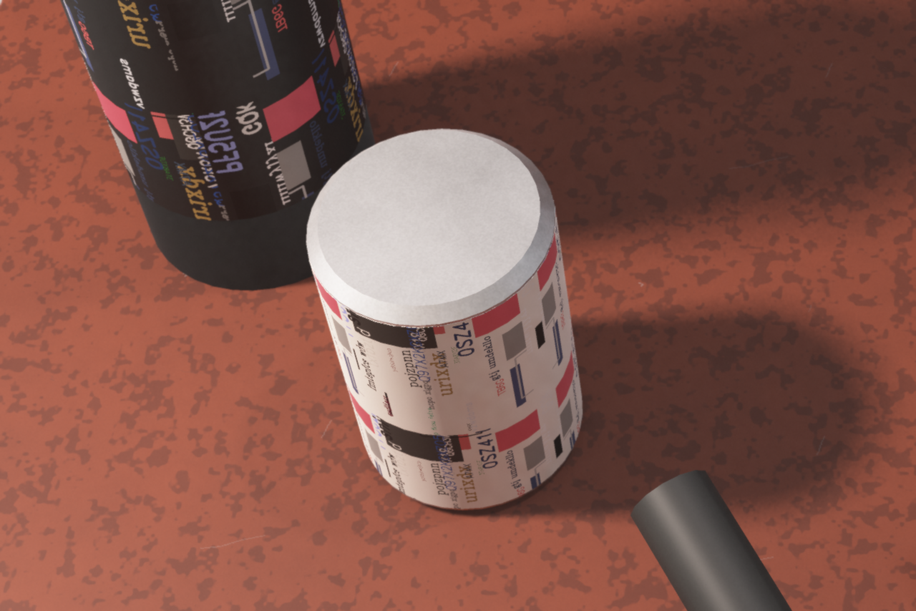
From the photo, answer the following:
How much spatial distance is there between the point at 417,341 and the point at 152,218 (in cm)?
17.3

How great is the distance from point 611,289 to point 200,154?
5.91 inches

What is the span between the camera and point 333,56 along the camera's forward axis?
68.7 cm

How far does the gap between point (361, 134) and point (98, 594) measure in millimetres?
182

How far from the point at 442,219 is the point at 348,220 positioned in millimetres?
28

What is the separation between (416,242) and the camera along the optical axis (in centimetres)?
60.5

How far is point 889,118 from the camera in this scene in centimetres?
75.3

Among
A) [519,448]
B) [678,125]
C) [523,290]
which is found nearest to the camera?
[523,290]

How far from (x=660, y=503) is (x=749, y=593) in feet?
0.101

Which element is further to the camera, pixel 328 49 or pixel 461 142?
pixel 328 49

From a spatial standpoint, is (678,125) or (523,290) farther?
(678,125)

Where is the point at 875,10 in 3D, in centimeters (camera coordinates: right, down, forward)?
(15.8, -11.1, 78.6)

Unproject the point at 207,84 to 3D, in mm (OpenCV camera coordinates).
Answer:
(-79, -70, 657)

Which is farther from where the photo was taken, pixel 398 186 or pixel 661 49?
pixel 661 49

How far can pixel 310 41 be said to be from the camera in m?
0.669

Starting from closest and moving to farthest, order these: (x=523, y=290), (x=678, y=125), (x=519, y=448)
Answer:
1. (x=523, y=290)
2. (x=519, y=448)
3. (x=678, y=125)

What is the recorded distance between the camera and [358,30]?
81.4 centimetres

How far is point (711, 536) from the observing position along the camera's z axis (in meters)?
0.498

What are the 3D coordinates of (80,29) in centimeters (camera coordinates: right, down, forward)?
(-11.9, -8.7, 65.8)

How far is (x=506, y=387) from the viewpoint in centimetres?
62.4

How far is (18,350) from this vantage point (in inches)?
29.15

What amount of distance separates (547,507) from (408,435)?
0.197ft

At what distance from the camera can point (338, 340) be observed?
0.628m
